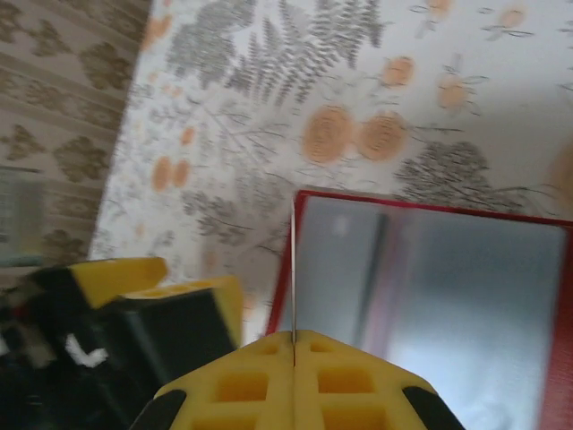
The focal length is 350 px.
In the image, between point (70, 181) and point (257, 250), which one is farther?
point (70, 181)

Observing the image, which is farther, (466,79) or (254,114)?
(254,114)

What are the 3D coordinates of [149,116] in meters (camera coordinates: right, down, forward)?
(-0.169, -0.119, 0.420)

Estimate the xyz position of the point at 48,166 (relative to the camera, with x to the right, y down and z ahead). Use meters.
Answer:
(-0.338, -0.068, 0.486)

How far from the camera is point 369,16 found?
8.82 inches

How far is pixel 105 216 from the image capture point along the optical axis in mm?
461

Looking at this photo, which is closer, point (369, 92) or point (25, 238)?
point (25, 238)

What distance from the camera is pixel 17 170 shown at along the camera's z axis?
0.143 metres

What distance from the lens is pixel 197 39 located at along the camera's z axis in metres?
0.373

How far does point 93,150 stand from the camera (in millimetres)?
523

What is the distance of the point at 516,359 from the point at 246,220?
188 millimetres

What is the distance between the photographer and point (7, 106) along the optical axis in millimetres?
443

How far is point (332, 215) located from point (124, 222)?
0.986 ft

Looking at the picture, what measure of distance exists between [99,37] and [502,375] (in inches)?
23.66

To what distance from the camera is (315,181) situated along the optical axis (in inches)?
9.10

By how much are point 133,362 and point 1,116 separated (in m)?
0.471

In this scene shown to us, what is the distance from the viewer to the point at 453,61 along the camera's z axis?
0.182m

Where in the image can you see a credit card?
[293,260]
